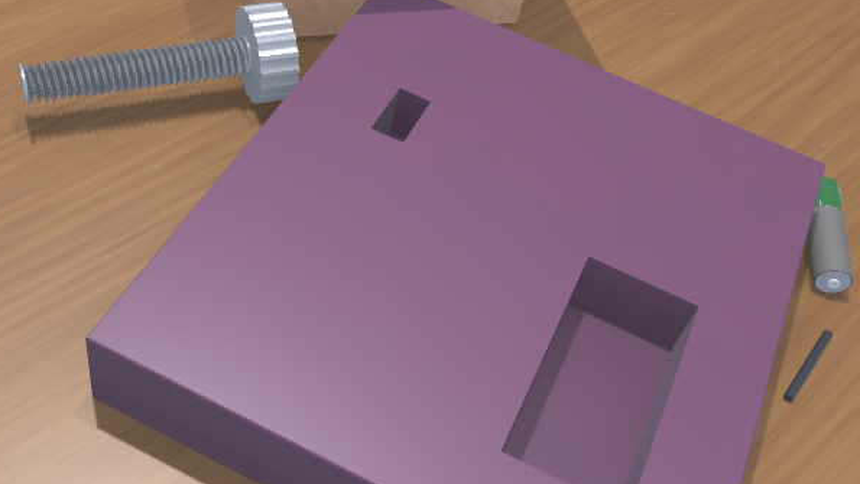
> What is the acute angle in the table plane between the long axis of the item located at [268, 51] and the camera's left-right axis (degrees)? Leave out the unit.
22
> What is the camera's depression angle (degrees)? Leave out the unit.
50
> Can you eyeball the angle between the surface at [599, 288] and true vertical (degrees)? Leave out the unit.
0
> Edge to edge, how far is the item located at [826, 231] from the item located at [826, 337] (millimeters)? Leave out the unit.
19
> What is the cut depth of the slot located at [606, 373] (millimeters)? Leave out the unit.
24
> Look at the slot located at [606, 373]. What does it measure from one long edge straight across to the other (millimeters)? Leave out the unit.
40
